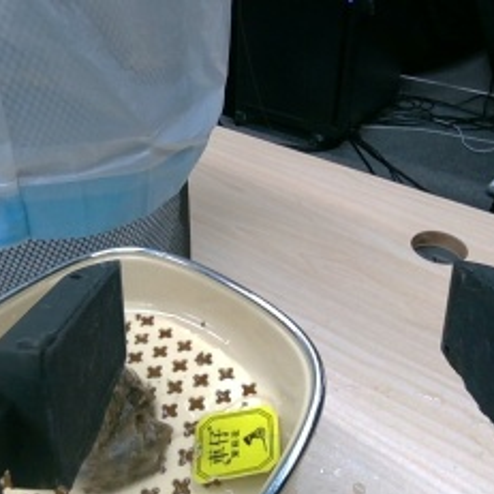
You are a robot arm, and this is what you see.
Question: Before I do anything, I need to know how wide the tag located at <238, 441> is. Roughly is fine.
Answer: 0.03 m

